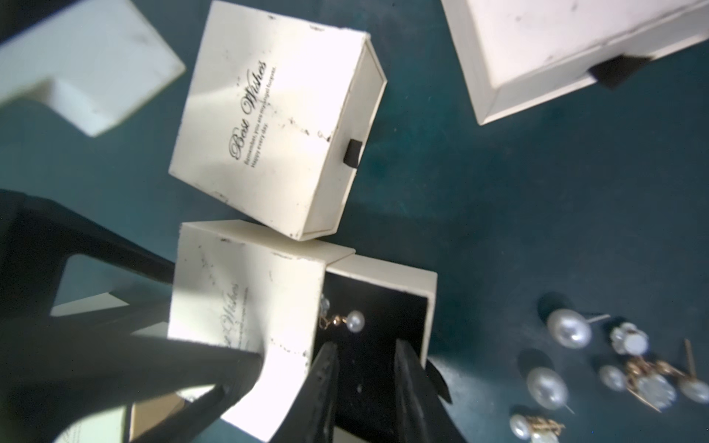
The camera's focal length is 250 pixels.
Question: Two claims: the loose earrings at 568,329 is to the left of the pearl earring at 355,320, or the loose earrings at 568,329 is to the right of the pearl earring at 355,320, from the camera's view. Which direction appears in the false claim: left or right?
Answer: left

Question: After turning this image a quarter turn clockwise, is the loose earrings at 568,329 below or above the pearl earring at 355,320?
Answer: below

